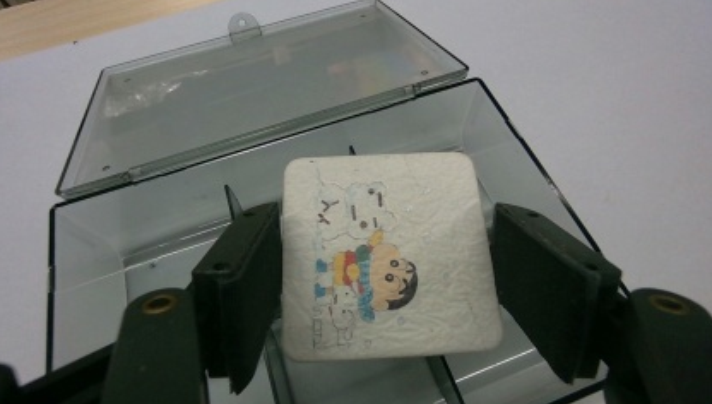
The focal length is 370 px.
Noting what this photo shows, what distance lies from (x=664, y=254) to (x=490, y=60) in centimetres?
14.6

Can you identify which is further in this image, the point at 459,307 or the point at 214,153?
the point at 214,153

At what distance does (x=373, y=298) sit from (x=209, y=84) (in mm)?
192

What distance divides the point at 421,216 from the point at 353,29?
0.636ft

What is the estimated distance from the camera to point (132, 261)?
0.175m

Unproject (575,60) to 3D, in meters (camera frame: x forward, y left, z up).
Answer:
(0.239, -0.142, 0.091)

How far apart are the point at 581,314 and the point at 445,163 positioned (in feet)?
0.149

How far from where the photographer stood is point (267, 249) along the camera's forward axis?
8.2 centimetres

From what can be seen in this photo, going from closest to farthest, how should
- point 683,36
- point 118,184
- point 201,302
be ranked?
point 201,302, point 118,184, point 683,36

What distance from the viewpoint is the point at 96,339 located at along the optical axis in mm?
138

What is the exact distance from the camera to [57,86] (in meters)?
0.231

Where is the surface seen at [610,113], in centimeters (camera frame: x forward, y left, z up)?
(21.8, -15.0, 5.2)

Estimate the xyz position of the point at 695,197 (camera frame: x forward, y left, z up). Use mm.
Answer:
(191, -176, 2)

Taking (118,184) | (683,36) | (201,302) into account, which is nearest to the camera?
(201,302)

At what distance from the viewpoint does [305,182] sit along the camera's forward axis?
0.312 feet

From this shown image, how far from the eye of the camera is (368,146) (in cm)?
18.1

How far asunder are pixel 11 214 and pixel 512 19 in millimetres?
325

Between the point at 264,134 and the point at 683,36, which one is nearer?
the point at 264,134

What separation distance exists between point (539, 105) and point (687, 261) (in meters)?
0.108

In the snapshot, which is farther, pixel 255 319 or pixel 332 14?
pixel 332 14

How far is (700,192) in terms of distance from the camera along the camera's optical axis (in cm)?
19.3

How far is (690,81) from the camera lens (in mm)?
230

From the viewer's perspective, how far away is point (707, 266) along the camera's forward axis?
0.174 meters
